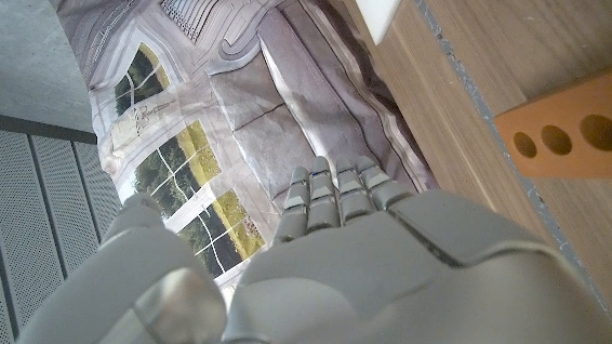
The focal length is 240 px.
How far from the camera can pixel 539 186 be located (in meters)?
0.267

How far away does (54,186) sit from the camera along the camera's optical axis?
3.653ft

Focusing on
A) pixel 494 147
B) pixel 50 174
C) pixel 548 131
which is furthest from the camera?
pixel 50 174

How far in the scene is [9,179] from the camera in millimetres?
975

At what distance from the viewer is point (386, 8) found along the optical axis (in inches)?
14.89

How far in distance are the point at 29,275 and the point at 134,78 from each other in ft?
2.935

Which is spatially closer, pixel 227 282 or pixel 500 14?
pixel 500 14

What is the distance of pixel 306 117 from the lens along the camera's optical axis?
585 millimetres

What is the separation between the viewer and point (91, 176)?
4.244 ft

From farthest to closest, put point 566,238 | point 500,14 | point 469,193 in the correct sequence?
point 469,193, point 566,238, point 500,14

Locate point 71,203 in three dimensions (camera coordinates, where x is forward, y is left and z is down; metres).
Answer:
(1.154, 1.189, 0.149)

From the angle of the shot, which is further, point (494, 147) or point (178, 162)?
point (178, 162)

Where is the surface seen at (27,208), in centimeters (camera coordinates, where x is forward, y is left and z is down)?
(99.1, 122.7, 14.7)

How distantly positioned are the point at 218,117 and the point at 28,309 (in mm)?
1094

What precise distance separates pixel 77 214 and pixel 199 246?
1.048 m

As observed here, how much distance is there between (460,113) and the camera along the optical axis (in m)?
0.343

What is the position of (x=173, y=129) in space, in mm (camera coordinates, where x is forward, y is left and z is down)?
(608, 346, -102)

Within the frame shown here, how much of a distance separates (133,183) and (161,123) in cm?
16.9

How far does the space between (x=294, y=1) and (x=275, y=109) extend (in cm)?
24.8

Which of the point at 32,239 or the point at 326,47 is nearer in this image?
the point at 326,47

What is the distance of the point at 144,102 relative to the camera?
0.689 meters

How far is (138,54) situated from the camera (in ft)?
2.380

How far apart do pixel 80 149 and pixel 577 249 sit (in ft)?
6.173
